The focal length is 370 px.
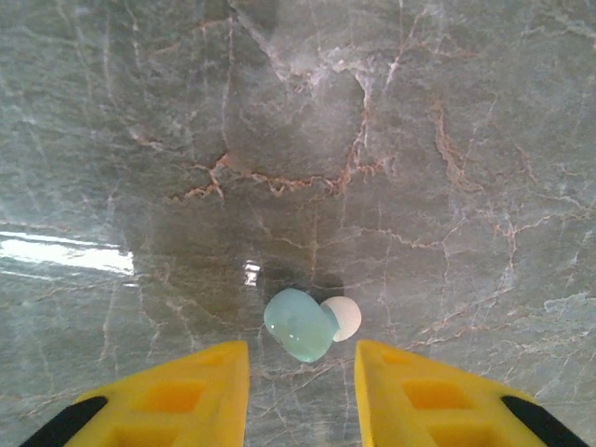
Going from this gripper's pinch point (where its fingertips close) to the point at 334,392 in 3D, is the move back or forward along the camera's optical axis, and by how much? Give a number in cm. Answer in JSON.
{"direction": "forward", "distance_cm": 3.3}

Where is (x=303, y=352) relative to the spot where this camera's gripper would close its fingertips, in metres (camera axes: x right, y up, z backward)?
(0.000, 0.000, -0.004)

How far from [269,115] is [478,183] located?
0.062 meters

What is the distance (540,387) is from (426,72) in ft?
0.510

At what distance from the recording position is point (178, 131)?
0.247 ft

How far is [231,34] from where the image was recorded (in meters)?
0.070

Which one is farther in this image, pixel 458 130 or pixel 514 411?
pixel 458 130

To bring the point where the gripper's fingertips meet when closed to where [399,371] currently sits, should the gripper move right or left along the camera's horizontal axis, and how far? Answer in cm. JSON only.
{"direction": "right", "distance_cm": 1.9}

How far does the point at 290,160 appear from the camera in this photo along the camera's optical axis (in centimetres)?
8.4

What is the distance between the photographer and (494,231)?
0.111 m

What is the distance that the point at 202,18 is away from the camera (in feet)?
0.221

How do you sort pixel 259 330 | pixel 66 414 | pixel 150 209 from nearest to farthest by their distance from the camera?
1. pixel 66 414
2. pixel 150 209
3. pixel 259 330

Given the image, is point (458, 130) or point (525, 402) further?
point (458, 130)

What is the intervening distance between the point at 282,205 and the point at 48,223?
2.01 inches

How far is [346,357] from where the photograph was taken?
12.0cm

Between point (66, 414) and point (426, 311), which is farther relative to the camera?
point (426, 311)

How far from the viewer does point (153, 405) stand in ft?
0.226

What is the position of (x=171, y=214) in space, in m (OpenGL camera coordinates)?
(-0.030, 0.001, -0.083)

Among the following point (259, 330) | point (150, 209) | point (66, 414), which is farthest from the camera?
point (259, 330)

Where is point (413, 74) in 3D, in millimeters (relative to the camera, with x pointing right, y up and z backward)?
(26, 33, -82)

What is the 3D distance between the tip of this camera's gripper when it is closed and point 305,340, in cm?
0.4

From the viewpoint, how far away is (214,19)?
6.8cm

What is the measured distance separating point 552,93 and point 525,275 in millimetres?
61

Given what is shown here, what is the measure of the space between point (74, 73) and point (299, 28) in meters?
0.043

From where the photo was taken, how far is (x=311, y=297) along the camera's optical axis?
0.099 m

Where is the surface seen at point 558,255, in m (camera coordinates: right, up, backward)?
(0.088, -0.012, -0.124)

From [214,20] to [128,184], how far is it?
38 millimetres
